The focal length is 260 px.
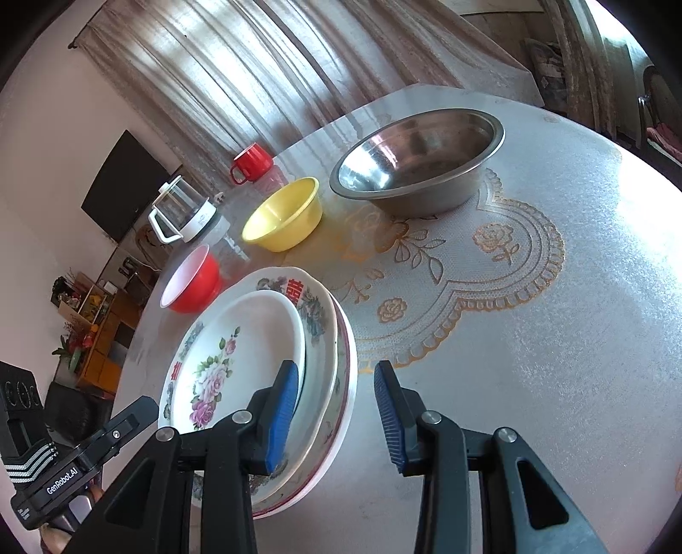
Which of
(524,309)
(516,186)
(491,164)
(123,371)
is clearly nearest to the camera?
(524,309)

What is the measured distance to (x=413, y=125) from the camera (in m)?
0.223

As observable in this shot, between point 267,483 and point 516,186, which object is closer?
point 267,483

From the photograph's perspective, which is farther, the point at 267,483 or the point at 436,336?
the point at 436,336

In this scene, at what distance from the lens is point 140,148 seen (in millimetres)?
1329

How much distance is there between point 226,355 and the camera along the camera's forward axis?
0.215m

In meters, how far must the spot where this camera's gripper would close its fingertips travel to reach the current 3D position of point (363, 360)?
0.041

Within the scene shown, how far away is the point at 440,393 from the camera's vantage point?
0.129 m

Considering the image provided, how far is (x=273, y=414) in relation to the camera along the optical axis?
7.7cm

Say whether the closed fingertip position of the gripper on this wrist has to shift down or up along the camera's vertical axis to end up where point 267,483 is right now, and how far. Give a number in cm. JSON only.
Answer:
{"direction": "down", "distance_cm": 5.6}

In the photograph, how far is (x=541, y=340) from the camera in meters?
0.111

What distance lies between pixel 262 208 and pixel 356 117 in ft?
1.403

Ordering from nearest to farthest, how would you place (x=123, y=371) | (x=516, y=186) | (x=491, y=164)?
(x=516, y=186), (x=491, y=164), (x=123, y=371)

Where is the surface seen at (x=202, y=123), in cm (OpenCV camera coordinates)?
(-89.6, -116.5, 131.0)

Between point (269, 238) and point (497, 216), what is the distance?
0.733 ft

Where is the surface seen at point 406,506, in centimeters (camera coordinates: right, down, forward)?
(3.6, 10.7, 9.8)

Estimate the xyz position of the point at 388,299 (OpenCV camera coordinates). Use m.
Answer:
(0.038, 0.002, 0.186)

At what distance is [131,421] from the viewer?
0.362 ft

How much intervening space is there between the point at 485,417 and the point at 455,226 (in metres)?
0.147

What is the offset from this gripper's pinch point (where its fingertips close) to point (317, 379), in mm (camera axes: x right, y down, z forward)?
(-10, 6, 1)

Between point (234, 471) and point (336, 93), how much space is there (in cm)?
181.0

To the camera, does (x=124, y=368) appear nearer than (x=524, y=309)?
No

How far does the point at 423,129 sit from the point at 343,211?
0.132 meters

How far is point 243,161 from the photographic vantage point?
23.09 inches

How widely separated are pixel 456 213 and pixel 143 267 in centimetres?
275.3

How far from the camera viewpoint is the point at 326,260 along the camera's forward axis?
25.2 cm

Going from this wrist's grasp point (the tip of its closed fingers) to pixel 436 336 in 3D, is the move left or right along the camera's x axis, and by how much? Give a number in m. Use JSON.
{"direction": "right", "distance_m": 0.060}
